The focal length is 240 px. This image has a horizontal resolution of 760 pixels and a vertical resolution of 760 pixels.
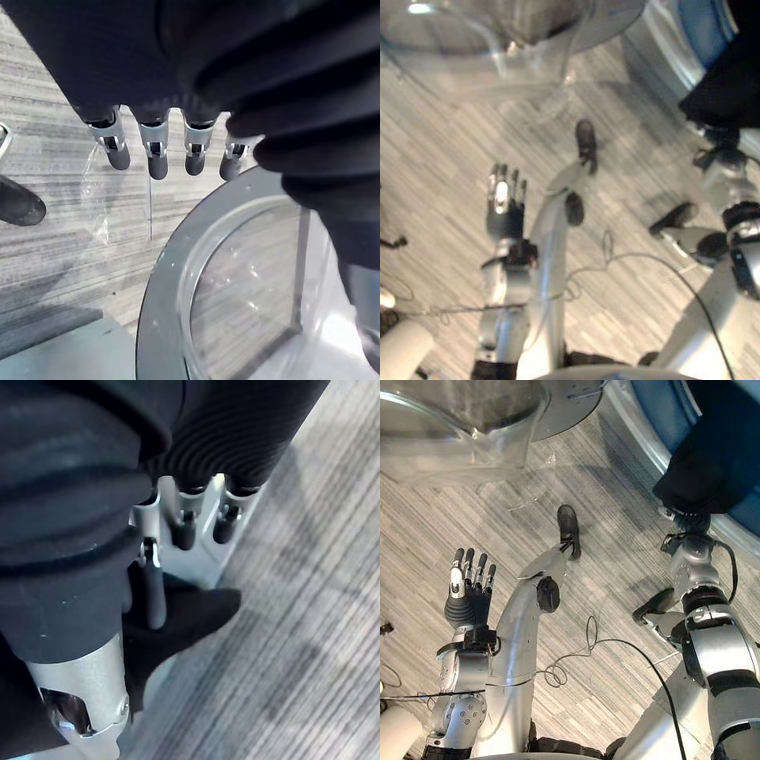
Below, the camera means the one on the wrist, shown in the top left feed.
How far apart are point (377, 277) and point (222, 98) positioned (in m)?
0.066

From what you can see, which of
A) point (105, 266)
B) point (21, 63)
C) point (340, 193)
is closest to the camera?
point (340, 193)

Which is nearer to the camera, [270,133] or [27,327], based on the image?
[270,133]

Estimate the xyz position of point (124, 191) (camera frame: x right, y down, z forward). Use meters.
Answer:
(-0.169, 0.004, 0.622)

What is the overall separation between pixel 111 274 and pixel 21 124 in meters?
0.390

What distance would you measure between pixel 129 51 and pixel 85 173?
53.3 centimetres

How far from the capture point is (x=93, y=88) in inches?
3.37

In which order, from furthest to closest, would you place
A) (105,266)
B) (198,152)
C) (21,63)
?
1. (105,266)
2. (21,63)
3. (198,152)

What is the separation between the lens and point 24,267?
497mm

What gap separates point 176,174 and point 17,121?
39.4cm

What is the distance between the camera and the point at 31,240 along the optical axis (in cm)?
50.1

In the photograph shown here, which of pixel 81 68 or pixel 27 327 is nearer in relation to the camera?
pixel 81 68

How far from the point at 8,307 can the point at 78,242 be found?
172 mm

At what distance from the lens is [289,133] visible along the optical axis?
63mm

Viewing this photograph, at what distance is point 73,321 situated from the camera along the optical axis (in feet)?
1.829

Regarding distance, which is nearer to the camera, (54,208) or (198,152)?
(198,152)

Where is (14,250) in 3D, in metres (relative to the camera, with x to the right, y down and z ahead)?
(-0.347, 0.120, 0.484)

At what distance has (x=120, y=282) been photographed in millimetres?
638

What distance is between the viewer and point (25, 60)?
465 millimetres

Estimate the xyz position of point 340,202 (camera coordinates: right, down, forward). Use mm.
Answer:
(40, 3, 62)

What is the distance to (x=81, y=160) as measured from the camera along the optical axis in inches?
21.51

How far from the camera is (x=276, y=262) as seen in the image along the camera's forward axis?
19.7 centimetres

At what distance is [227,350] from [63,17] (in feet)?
0.688
